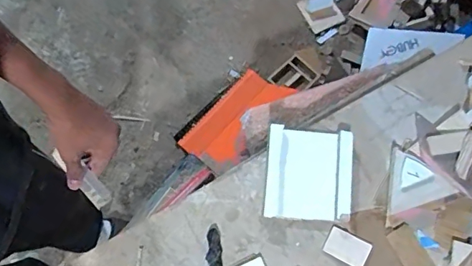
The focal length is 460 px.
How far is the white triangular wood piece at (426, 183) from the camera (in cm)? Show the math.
Edge pixels: (388, 191), (458, 191)
True span ≈ 11.0 cm
Apparent span = 458 - 388 = 70 px
Distance = focal length × true span / apparent span = 460 × 11.0 / 70 = 72.3 cm
